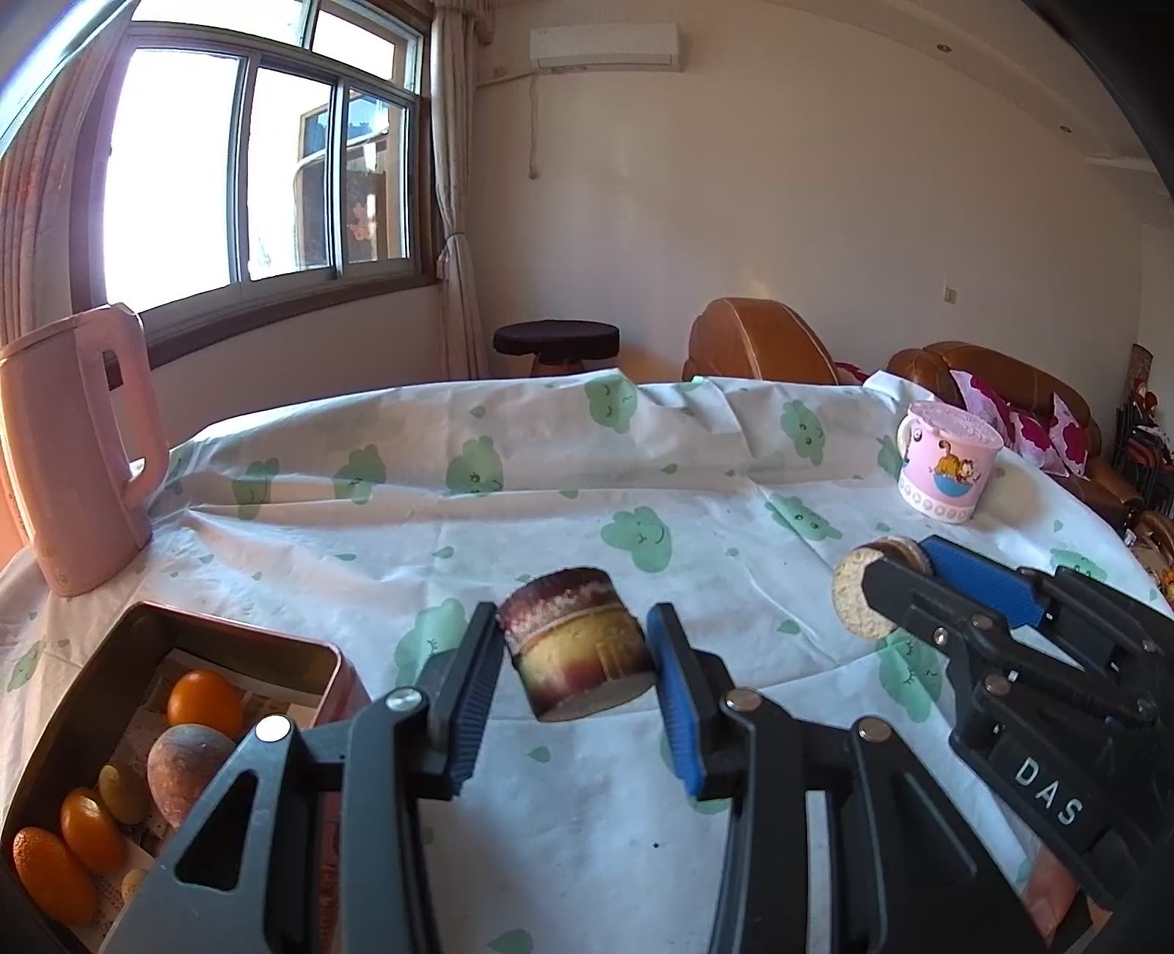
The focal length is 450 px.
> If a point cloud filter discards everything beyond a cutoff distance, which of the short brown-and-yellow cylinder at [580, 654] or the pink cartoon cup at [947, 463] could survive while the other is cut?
the short brown-and-yellow cylinder
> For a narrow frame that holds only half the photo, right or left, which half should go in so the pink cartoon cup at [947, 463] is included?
right
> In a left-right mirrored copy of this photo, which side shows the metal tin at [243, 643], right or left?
right
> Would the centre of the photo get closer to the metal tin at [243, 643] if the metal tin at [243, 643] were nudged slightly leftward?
no
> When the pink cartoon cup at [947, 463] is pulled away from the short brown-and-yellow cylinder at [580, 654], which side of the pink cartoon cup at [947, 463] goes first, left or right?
right
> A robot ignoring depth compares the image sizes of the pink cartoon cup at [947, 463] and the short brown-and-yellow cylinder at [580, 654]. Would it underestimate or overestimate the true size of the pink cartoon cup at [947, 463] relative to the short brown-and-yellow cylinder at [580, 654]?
underestimate
